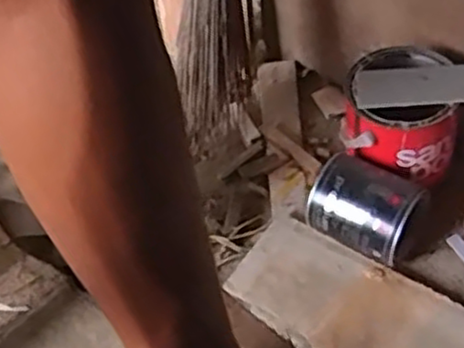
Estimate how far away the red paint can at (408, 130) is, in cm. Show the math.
Opposite edges: (424, 48), (424, 187)
Real size ~ 19.0 cm
Size in the image = 187 - 48 = 139 px
Focal length ~ 720 px
Distance = focal length * real size / size in the image = 720 * 19.0 / 139 = 98.4 cm
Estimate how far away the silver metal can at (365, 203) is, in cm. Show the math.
Opposite edges: (313, 182), (411, 227)
Real size ~ 13.9 cm
Size in the image = sqrt((411 - 313)**2 + (227 - 182)**2) = 108 px
Distance = focal length * real size / size in the image = 720 * 13.9 / 108 = 92.7 cm
